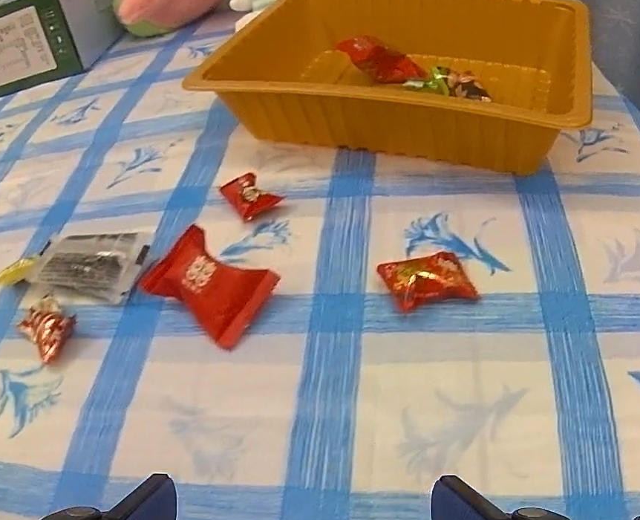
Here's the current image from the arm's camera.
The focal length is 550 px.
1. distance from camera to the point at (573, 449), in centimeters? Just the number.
21.5
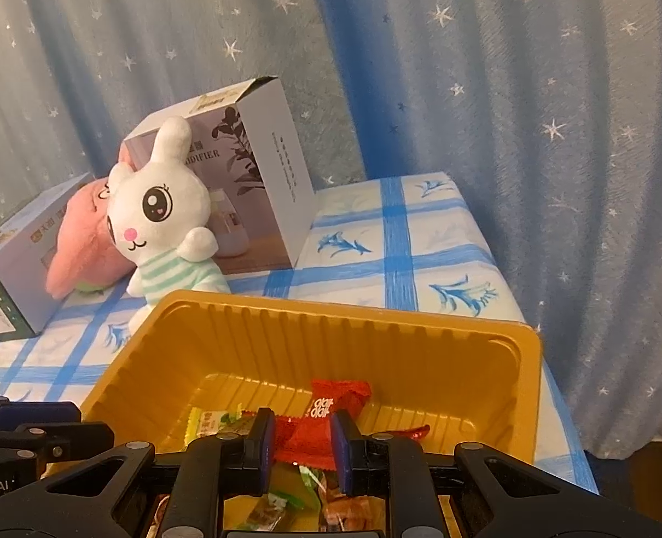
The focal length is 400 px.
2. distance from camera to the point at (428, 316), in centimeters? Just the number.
23.1
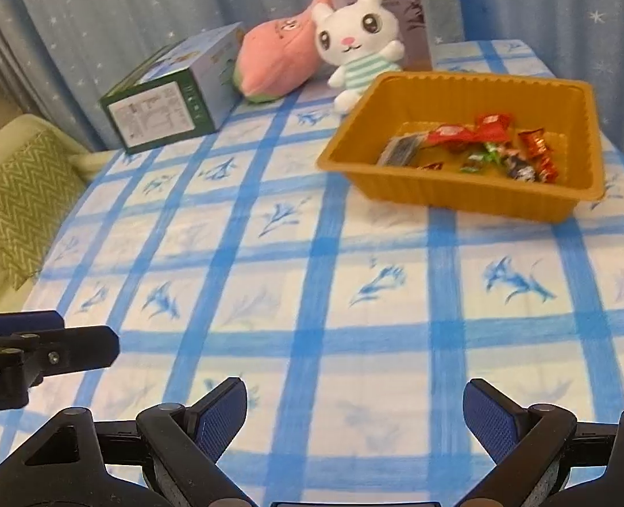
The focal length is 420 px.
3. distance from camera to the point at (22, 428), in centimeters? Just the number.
38.0
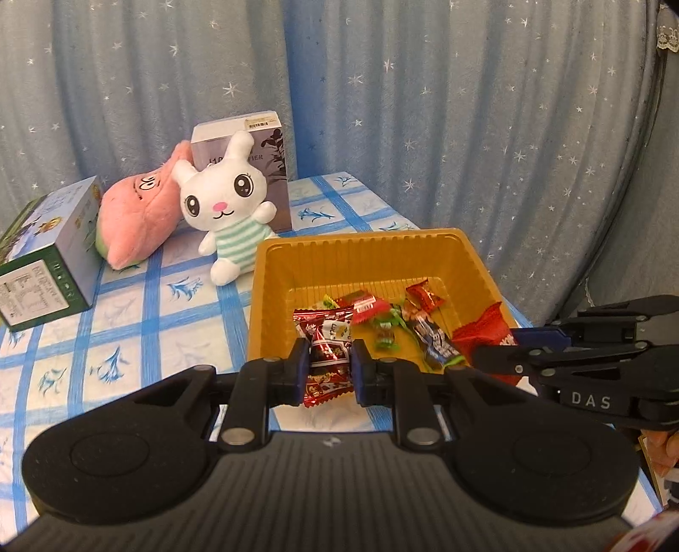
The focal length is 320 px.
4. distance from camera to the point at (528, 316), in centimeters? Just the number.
119.9
